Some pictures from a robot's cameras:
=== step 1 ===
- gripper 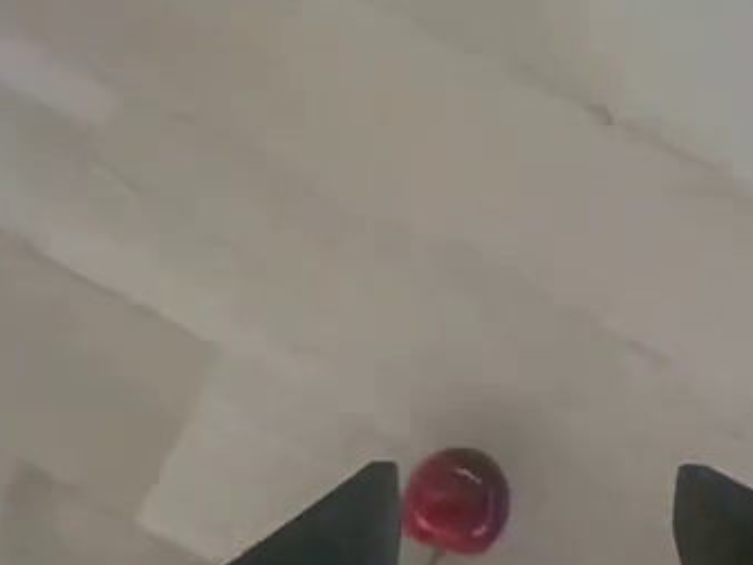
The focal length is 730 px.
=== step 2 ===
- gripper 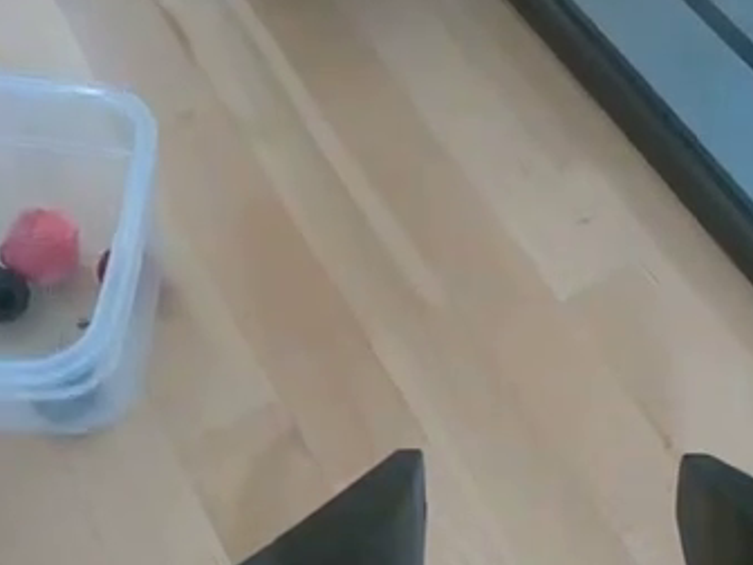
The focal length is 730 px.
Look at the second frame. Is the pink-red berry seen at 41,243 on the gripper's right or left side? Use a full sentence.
To bring the tool in line with the pink-red berry seen at 41,243, nudge it left.
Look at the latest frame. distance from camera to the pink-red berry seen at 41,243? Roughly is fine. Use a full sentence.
Relative to the camera, the pink-red berry seen at 41,243 sits at a depth of 303 millimetres.
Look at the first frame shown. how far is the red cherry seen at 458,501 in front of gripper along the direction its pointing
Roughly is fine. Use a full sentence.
Along where the gripper points, the separation between its tips and the red cherry seen at 458,501 is 41 millimetres.
